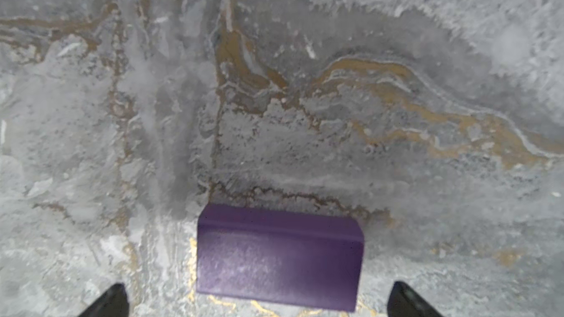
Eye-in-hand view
Need the separate purple block's length. Report lengths in inches. 2.4
